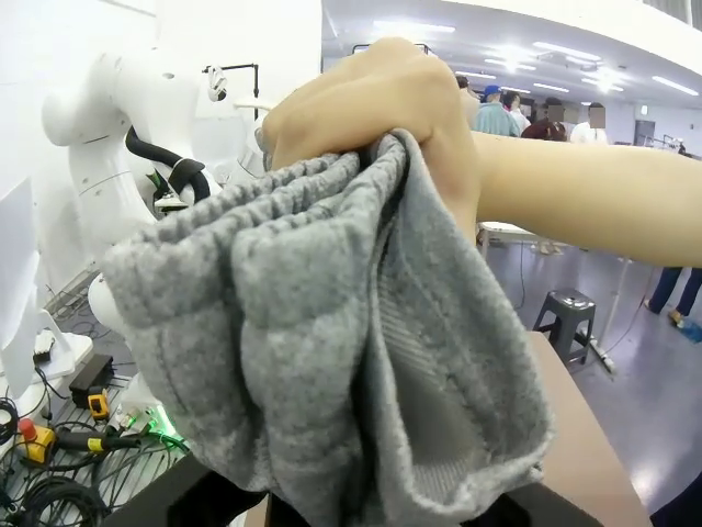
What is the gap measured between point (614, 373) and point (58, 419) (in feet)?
8.81

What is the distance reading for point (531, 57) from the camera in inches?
200.94

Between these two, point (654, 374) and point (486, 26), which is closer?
point (654, 374)

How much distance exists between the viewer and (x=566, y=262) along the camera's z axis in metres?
3.71

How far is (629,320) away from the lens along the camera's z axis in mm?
2615

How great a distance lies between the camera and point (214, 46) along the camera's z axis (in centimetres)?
350.2

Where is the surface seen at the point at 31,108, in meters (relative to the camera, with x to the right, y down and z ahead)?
(-2.198, -1.139, 1.908)

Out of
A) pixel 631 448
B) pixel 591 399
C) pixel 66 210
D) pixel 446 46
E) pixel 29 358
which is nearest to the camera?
pixel 29 358

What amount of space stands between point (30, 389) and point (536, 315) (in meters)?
2.96

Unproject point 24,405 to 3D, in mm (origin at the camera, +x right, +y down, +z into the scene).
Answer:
(-764, 308, 664)

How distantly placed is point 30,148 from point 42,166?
19.7 cm

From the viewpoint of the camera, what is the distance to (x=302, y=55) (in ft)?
11.97

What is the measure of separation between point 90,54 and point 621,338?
4.71 meters

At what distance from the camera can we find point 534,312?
2772 millimetres

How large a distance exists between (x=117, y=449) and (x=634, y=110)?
7.79m

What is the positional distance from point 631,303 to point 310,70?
149.52 inches

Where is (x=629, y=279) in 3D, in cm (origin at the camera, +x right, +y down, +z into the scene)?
(280.7, 5.3, 333.1)

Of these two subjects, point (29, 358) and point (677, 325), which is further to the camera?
point (677, 325)

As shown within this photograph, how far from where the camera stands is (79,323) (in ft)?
8.21

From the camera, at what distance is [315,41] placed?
11.809 feet

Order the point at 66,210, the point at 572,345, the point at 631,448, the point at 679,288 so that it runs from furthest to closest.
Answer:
the point at 679,288, the point at 66,210, the point at 572,345, the point at 631,448

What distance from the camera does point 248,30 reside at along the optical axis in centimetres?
347.2

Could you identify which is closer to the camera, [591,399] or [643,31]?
[591,399]
